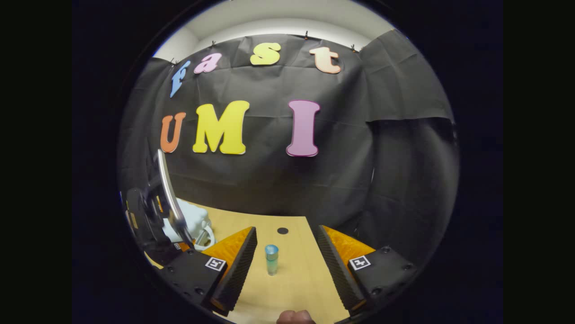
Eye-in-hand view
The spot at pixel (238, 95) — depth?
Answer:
The camera is 71.2cm from the spot at pixel (238, 95).
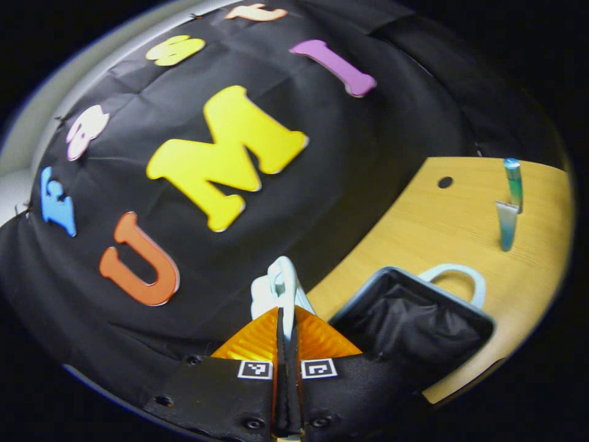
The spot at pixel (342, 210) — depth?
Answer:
The camera is 53.4cm from the spot at pixel (342, 210).
